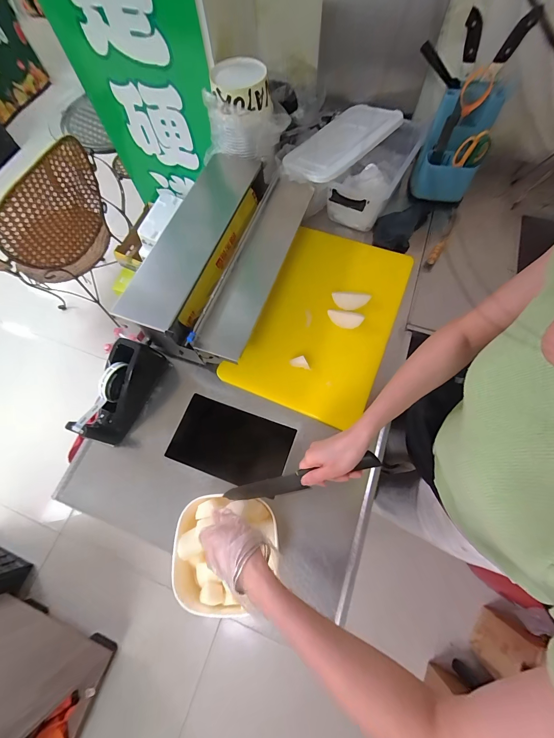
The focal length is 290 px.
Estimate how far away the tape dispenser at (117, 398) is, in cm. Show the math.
Endpoints: (146, 344), (89, 439)
True size ≈ 22.9 cm
Size in the image = √((146 - 89)² + (439 - 344)²) = 111 px
Depth = focal length × true size / size in the image = 290 × 22.9 / 111 = 59.8 cm
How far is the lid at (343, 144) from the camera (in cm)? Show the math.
Endpoints: (293, 179), (386, 109)
True size ≈ 28.0 cm
Size in the image = √((386 - 293)² + (179 - 109)²) = 116 px
Depth = focal length × true size / size in the image = 290 × 28.0 / 116 = 70.0 cm
